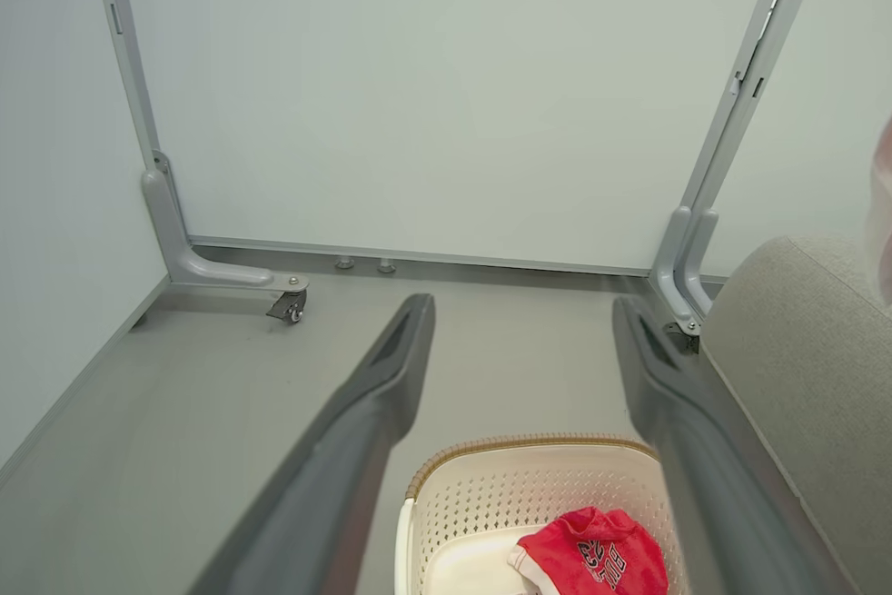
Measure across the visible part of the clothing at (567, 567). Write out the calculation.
Real span ≈ 16.3 cm
Edges: (514, 567), (664, 567)
Apparent span = 664 − 514 = 150 px
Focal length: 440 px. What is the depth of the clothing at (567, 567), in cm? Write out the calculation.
Depth = focal length × real span / apparent span = 440 × 16.3 / 150 = 47.8 cm
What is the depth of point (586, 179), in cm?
85.7
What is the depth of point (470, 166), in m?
0.814
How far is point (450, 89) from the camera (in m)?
0.734
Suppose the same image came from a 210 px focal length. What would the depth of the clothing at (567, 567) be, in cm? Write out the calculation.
Depth = focal length × real span / apparent span = 210 × 16.3 / 150 = 22.8 cm
